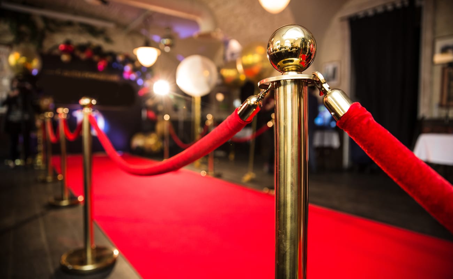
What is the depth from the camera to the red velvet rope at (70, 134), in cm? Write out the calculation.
Opposite edges: (66, 119), (66, 138)
Actual size across the view ≈ 17.9 cm
Size in the image = 138 - 119 = 19 px
Focal length ≈ 270 px
Distance = focal length * actual size / size in the image = 270 * 17.9 / 19 = 254.4 cm
